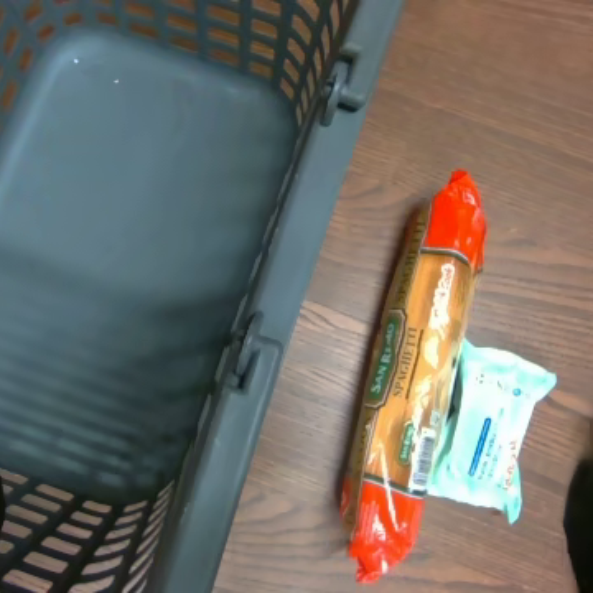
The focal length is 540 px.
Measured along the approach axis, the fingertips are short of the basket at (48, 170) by 0.371 metres.
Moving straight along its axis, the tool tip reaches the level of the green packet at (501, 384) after 0.280 metres.
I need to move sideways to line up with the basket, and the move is 0.189 metres left.
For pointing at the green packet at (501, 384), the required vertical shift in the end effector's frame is down.
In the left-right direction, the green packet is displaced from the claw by 0.179 metres right.
